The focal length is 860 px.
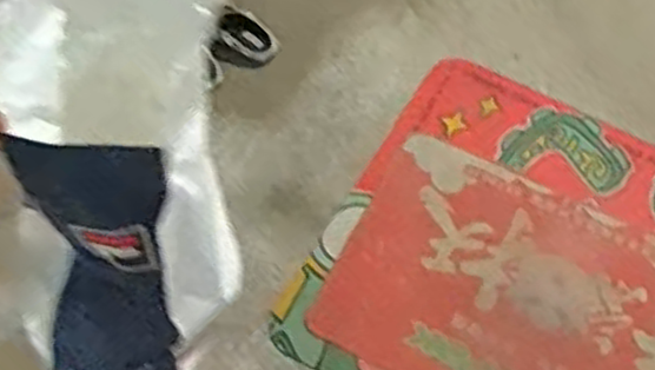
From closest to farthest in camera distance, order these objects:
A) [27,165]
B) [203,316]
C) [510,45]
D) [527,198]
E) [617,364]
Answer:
[27,165] < [203,316] < [617,364] < [527,198] < [510,45]

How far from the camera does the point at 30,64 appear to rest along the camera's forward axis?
2.688 feet

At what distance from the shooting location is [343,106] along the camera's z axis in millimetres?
1873

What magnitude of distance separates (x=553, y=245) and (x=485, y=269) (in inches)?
5.96

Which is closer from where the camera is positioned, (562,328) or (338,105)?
(562,328)

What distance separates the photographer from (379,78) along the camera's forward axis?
1.91 m

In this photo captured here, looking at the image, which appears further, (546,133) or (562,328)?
(546,133)

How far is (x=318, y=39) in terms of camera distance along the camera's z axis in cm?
206.9

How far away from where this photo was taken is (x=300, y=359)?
1.56 meters

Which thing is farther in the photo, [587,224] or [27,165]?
[587,224]

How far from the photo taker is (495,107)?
184.0 centimetres

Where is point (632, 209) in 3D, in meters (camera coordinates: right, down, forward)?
(0.624, 0.049, 1.735)

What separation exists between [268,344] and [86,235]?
0.89 metres

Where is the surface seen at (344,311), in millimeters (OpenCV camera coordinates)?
(32, 236, 1598)

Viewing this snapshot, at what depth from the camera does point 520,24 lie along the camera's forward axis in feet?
6.56

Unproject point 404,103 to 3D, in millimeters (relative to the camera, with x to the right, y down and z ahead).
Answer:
(167, -177, 1865)

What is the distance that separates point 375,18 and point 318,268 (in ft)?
2.11

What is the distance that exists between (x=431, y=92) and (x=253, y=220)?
1.570ft

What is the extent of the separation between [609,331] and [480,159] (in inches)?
17.14

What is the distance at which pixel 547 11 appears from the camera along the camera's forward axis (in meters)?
2.01

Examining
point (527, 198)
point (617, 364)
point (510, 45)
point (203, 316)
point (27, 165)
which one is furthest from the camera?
point (510, 45)

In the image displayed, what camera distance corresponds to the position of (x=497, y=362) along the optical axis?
60.96 inches

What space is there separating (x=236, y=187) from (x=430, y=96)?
458mm
